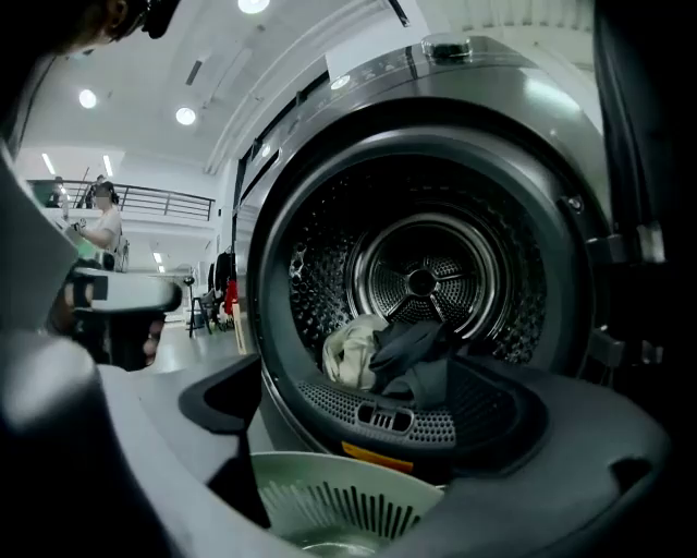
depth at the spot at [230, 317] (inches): 95.7
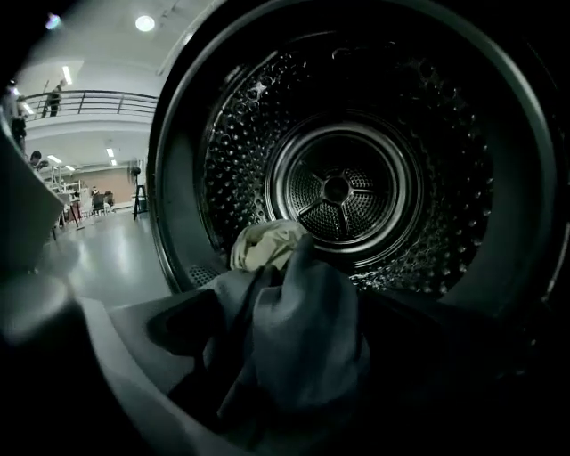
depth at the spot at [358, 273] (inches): 17.2
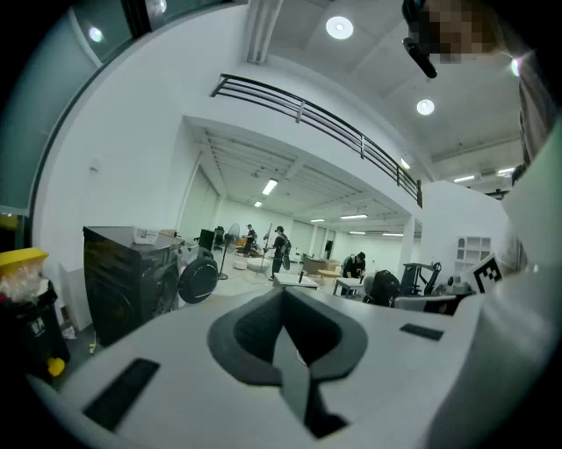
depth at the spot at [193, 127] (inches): 64.6
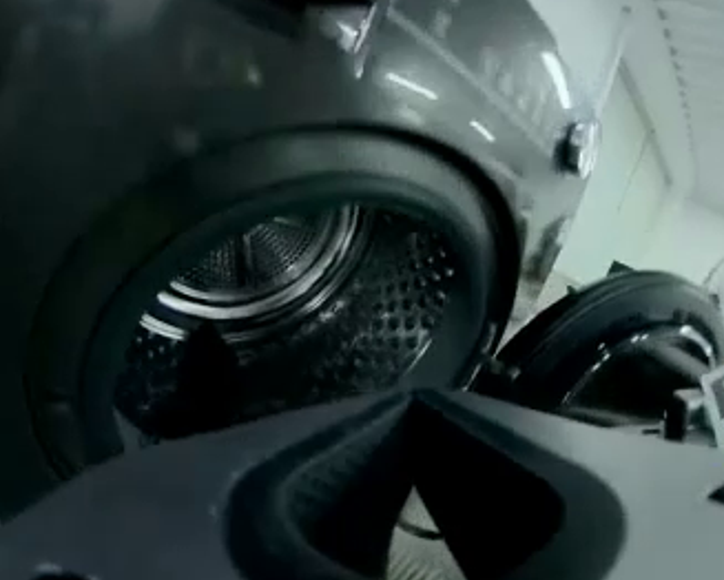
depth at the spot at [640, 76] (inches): 72.3
